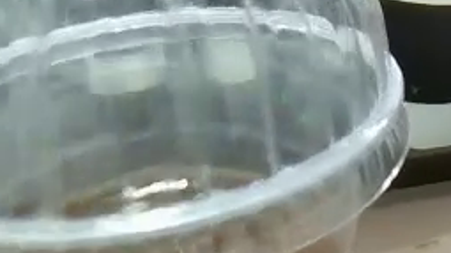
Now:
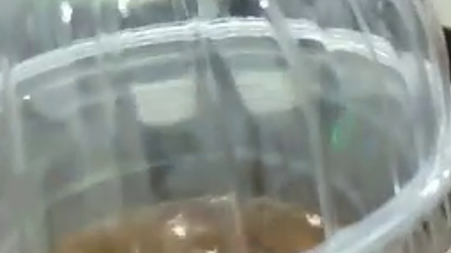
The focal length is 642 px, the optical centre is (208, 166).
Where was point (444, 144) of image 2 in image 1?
moved
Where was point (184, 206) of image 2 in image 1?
moved
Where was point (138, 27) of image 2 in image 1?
moved
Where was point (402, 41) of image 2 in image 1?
moved
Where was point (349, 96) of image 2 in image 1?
moved
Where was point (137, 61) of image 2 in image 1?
moved
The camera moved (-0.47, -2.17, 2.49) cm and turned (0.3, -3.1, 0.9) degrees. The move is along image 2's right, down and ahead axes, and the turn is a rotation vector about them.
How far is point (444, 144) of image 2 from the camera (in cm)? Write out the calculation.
Match in image 1: it moved, so can't triangulate
Estimated depth ≈ 8.4 cm
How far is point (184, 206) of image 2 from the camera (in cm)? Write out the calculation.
Match in image 1: it moved, so can't triangulate
Estimated depth ≈ 7.7 cm
